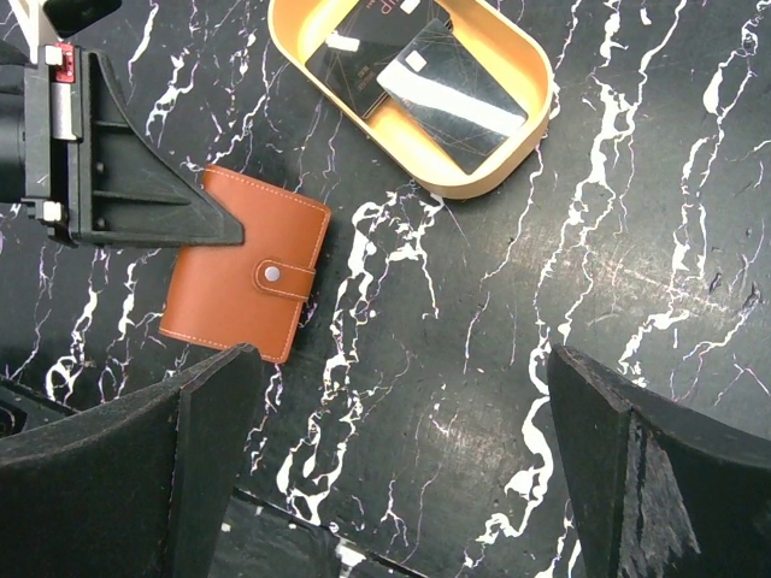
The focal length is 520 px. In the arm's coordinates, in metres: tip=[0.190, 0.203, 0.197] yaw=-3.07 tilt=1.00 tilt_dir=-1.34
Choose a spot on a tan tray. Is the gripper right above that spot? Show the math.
Tan tray: at (500, 45)
Spot straight below the gripper: (486, 352)
Gap right in the picture ≈ 0.016 m
Gap up in the picture ≈ 0.190 m
Picture right, in the arm's axes = (cos(yaw), sin(yaw)) = (cos(-3.07), sin(-3.07)) = (-0.997, -0.072)
Picture up, in the arm's axes = (-sin(yaw), cos(yaw)) = (0.072, -0.997)
Move = gap right · picture right + gap up · picture up = 0.016 · (-0.997, -0.072) + 0.190 · (0.072, -0.997) = (-0.002, -0.191) m
Target = tip + move = (0.190, 0.203) + (-0.002, -0.191) = (0.188, 0.012) m
Length of the move = √((-0.002)² + (-0.191)²) = 0.191 m
Lined up (within 0.02 m)? 0.191 ≥ 0.02, so no
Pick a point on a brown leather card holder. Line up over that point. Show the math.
Brown leather card holder: at (241, 285)
Spot straight below the gripper: (486, 352)
Gap right in the picture ≈ -0.138 m
Gap up in the picture ≈ 0.041 m
Picture right, in the arm's axes = (cos(yaw), sin(yaw)) = (cos(-3.07), sin(-3.07)) = (-0.997, -0.072)
Picture up, in the arm's axes = (-sin(yaw), cos(yaw)) = (0.072, -0.997)
Move = gap right · picture right + gap up · picture up = -0.138 · (-0.997, -0.072) + 0.041 · (0.072, -0.997) = (0.141, -0.031) m
Target = tip + move = (0.190, 0.203) + (0.141, -0.031) = (0.331, 0.172) m
Length of the move = √(0.141² + (-0.031)²) = 0.144 m
Lined up to begin with (within 0.02 m)? 0.144 ≥ 0.02, so no
